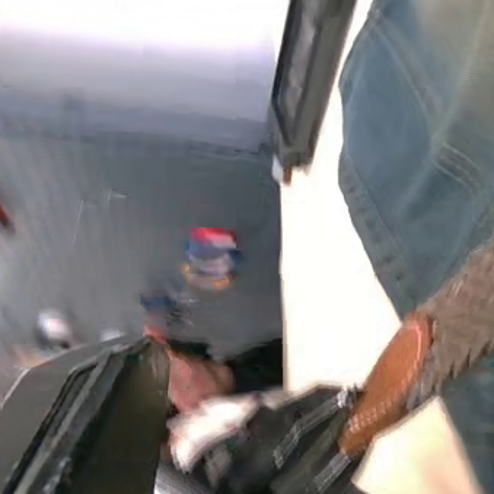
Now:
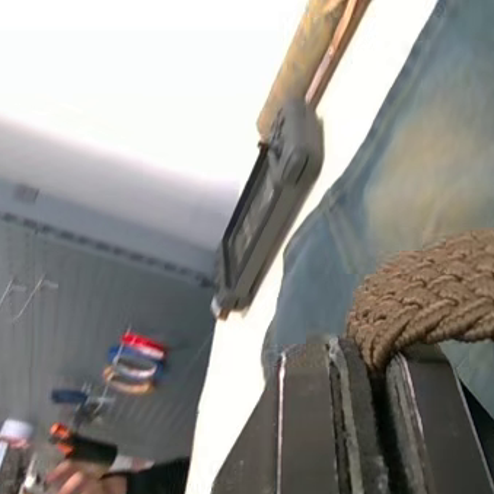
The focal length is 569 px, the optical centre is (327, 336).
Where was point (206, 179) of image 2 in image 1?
[236, 49]
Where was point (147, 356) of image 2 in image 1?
[221, 248]
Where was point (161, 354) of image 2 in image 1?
[233, 244]
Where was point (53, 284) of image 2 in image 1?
[120, 195]
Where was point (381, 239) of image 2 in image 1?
[436, 28]
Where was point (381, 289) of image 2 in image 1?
moved
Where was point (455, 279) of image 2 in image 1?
moved
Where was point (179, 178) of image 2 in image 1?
[213, 56]
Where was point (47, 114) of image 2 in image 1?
[71, 16]
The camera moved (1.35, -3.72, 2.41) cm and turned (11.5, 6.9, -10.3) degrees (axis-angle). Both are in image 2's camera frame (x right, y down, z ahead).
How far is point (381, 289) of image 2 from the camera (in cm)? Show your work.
In image 1: it moved, so can't triangulate
Depth: about 8.2 cm
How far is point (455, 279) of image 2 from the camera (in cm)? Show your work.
In image 1: it moved, so can't triangulate
Depth: about 7.6 cm
